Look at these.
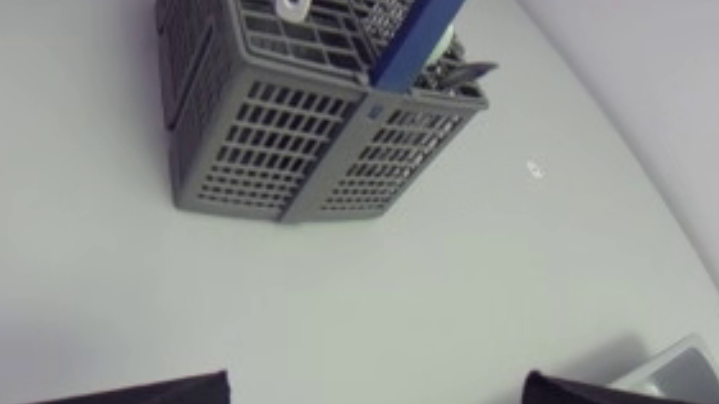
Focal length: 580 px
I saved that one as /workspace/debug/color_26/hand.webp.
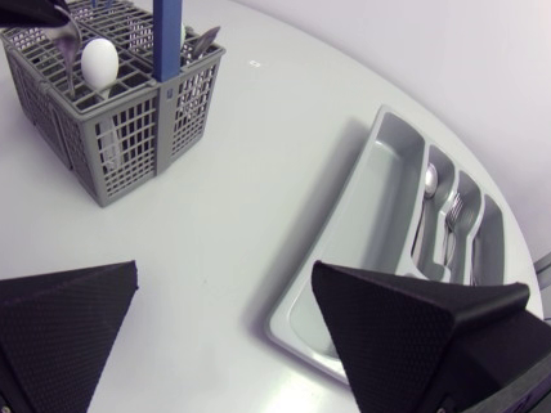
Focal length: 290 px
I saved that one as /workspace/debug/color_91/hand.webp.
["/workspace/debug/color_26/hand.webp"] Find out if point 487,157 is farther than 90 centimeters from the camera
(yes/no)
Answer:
no
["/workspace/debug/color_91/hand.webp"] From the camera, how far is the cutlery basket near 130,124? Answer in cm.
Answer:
20 centimeters
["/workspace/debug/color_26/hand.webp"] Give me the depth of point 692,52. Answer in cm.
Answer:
65 centimeters
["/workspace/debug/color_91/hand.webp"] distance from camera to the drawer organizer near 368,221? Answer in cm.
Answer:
34 centimeters
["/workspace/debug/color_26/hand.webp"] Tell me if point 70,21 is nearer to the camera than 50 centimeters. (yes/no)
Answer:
yes
